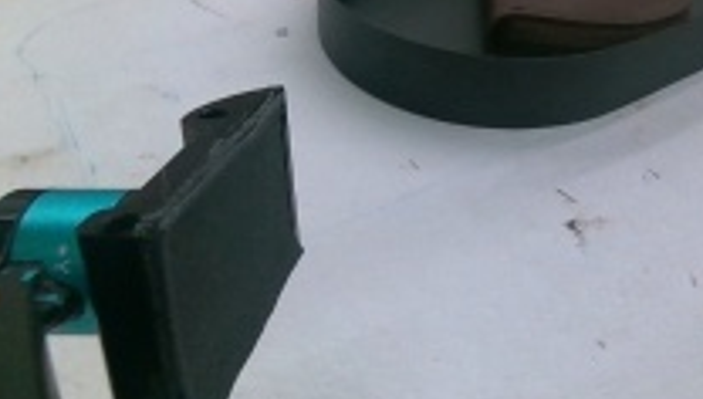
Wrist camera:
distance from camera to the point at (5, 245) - 8.5 centimeters
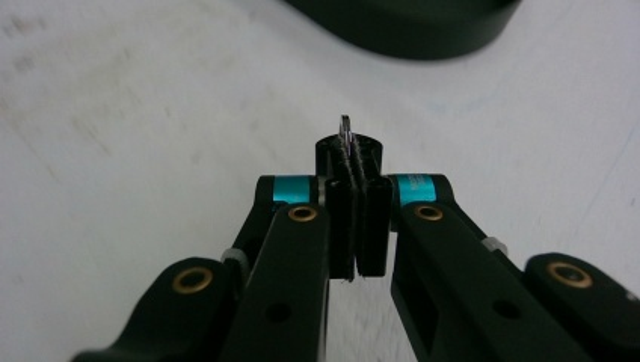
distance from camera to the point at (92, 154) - 15.4 centimeters
